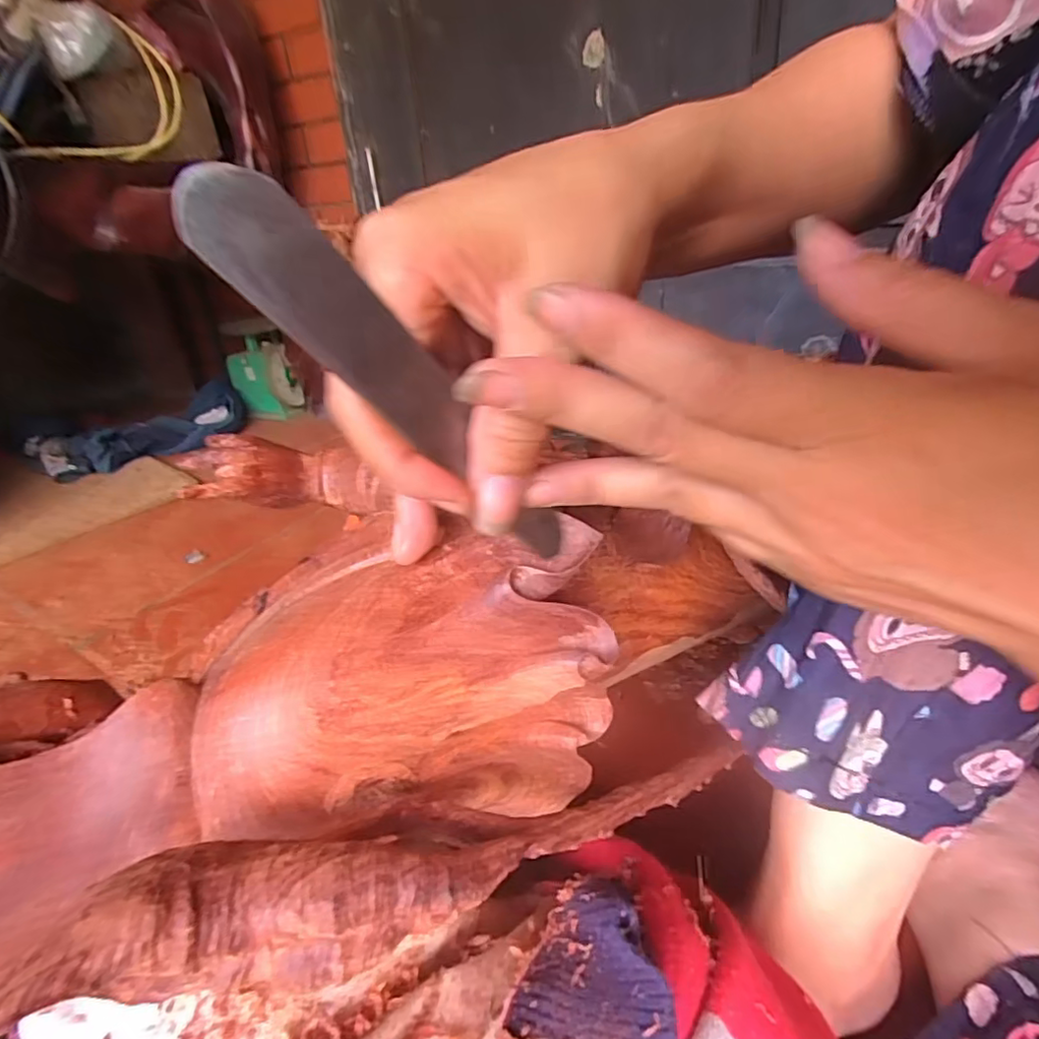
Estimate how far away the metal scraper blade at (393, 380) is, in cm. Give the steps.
Opposite edges: (173, 181), (557, 519)
Actual size ≈ 13.7 cm
Size in pixels = √((557 − 173)² + (519 − 181)²) = 512 px
Focal length ≈ 590 px
Distance from the camera = focal length × actual size ÷ size in pixels = 590 × 13.7 ÷ 512 = 15.8 cm
